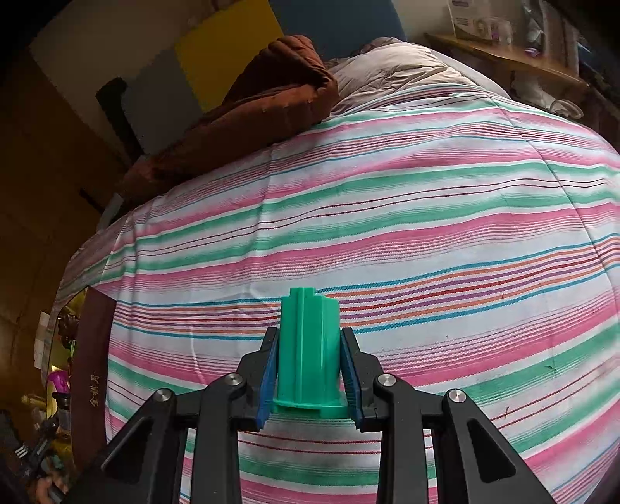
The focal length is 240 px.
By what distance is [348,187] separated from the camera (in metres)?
0.207

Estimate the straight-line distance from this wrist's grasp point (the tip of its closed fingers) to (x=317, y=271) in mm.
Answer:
61

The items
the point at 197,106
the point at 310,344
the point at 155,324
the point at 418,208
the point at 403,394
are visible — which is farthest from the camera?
the point at 197,106

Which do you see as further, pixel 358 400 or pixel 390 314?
pixel 390 314

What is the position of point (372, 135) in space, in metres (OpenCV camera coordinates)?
(0.074, -0.156, 0.235)

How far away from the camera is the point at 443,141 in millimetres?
197

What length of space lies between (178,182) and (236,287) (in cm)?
27.8

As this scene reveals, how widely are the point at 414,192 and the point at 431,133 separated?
10.2cm

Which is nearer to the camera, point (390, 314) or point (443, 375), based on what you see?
point (443, 375)

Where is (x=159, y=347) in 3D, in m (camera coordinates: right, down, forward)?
(-0.146, 0.075, 0.191)

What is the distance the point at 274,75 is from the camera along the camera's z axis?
0.295m

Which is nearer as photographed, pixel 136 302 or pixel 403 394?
pixel 403 394

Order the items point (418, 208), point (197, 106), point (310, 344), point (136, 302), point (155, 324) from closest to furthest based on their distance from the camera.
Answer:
point (310, 344) → point (418, 208) → point (155, 324) → point (136, 302) → point (197, 106)

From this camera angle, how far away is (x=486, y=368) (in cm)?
10.5

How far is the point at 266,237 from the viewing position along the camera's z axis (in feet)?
0.692

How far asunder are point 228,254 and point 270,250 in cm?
4.7

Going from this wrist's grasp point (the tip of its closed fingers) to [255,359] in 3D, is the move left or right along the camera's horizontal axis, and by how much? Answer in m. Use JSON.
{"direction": "left", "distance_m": 0.023}

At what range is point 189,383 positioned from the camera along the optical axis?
0.537 feet

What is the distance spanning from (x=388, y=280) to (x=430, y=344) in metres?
0.052

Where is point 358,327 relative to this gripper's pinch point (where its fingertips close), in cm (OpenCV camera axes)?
(3.1, 0.0, 1.9)

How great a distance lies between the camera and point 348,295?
0.161 m

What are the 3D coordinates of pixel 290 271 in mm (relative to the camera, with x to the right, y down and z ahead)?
(-14, 0, 186)

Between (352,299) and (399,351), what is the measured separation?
4.8 cm

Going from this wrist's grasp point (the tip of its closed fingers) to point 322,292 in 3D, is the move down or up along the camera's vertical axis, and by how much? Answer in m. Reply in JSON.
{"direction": "up", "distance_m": 0.022}

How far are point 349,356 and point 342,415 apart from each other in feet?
0.086

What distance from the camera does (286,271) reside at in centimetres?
18.7

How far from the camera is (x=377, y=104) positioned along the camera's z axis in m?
0.280
